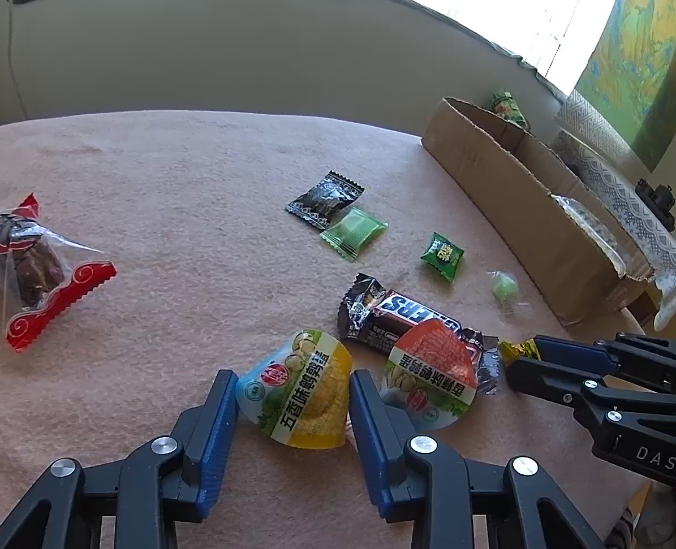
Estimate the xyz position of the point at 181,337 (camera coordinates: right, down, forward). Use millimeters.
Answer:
(-63, 26, 130)

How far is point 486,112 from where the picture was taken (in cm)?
36.2

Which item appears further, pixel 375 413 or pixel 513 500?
pixel 375 413

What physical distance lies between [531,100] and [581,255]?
0.97 m

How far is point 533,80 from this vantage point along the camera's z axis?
82.1 centimetres

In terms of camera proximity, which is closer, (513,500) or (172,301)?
(513,500)

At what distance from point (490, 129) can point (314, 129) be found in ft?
0.77

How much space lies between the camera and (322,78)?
65.8 cm

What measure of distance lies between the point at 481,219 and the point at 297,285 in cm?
19.7

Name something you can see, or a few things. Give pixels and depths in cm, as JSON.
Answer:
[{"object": "yellow candy packet", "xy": [519, 351], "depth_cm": 16.5}, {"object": "red-topped snack cup", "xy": [431, 374], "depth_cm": 13.1}]

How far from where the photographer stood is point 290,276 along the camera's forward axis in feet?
0.57

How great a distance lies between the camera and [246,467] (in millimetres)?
103

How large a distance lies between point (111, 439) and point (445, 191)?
30.3 cm

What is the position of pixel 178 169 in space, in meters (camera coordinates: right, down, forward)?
(-0.103, -0.070, 0.204)

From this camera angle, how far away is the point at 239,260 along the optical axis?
169mm

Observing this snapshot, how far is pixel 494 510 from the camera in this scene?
0.06 m

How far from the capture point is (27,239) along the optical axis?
95 mm

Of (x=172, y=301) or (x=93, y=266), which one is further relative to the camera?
(x=172, y=301)
